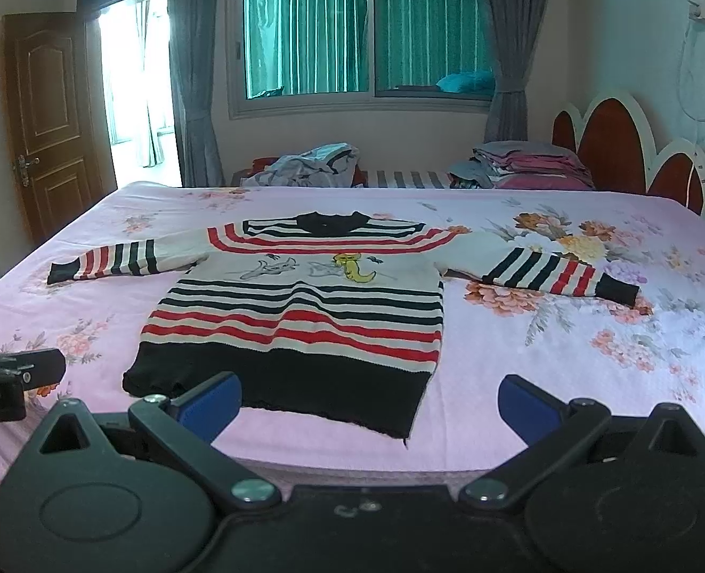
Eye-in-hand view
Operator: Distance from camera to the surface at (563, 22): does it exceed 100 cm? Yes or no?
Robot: Yes.
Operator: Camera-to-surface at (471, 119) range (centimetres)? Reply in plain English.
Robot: Estimated at 221.4 cm.
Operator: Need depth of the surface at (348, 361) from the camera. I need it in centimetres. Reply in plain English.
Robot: Maybe 47.0 cm.
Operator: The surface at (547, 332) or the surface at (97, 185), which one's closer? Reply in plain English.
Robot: The surface at (547, 332), it seems.
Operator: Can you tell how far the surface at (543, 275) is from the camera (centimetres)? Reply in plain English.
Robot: Looks like 63.5 cm.
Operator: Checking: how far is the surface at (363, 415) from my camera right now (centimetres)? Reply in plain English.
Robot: 40.1 cm, roughly.
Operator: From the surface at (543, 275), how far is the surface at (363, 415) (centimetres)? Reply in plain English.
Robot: Close to 42.5 cm.
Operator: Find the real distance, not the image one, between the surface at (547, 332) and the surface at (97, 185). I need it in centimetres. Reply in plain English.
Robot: Around 298.2 cm, point to point.
